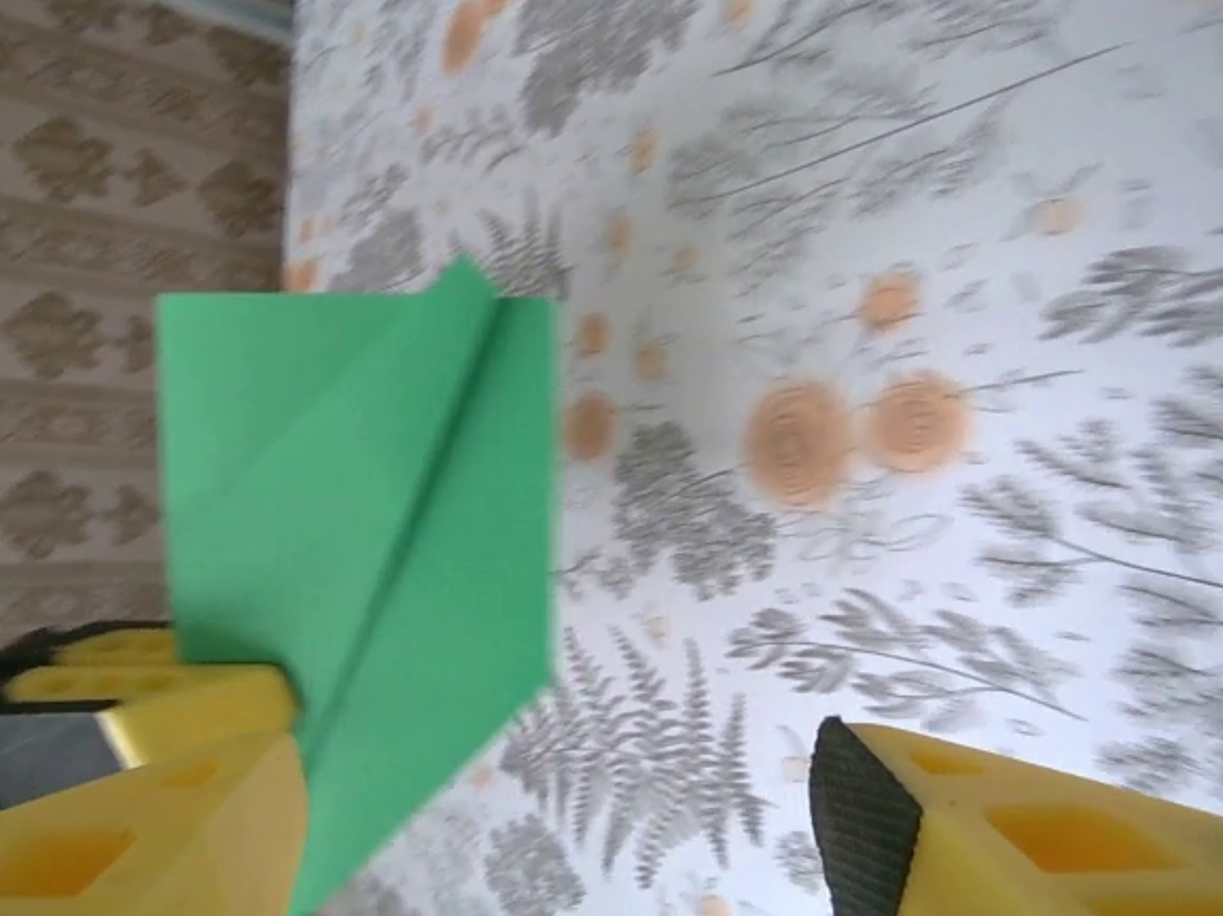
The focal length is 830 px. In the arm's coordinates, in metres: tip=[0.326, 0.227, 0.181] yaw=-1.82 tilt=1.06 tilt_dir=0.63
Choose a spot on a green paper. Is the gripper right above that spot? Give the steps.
Green paper: at (361, 439)
Where the gripper would land: (1144, 655)
Offset right in the image: about -0.099 m
Offset up in the image: about 0.053 m
Image right, in the arm's axes = (cos(yaw), sin(yaw)) = (cos(-1.82), sin(-1.82)) = (-0.247, -0.969)
Image up, in the arm's axes = (-sin(yaw), cos(yaw)) = (0.969, -0.247)
Move = offset right * image right + offset up * image up = -0.099 * (-0.247, -0.969) + 0.053 * (0.969, -0.247) = (0.076, 0.083) m
New position = tip + move = (0.326, 0.227) + (0.076, 0.083) = (0.402, 0.310) m
Length of the move = sqrt(0.076^2 + 0.083^2) = 0.113 m
Lined up (within 0.02 m)? 0.113 >= 0.02, so no
